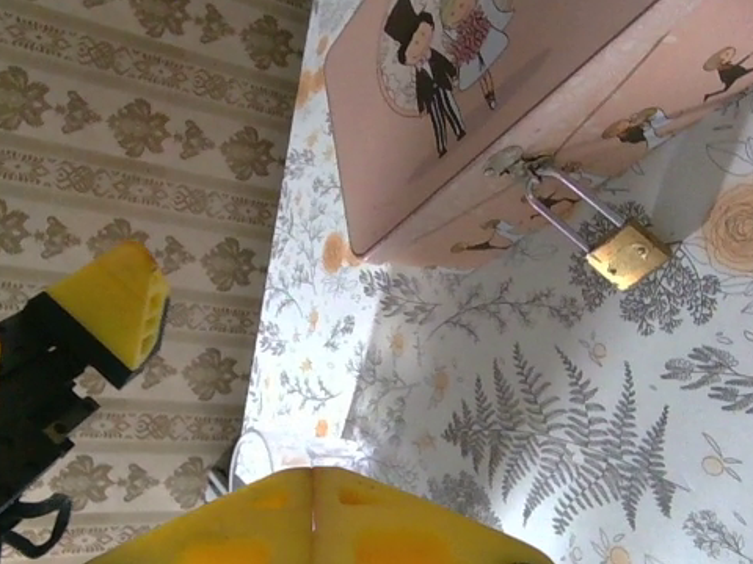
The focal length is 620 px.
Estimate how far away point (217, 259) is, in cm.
76.9
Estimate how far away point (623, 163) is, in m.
0.310
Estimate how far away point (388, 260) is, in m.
0.380
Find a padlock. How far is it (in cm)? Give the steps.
Location: (632, 251)
Edges: (529, 177), (650, 272)
Size in the image = sqrt((650 - 529)**2 + (272 - 177)**2) = 154 px
Actual size ~ 7.2 cm
Distance from the camera = focal length * actual size / size in the image = 620 * 7.2 / 154 = 29.0 cm
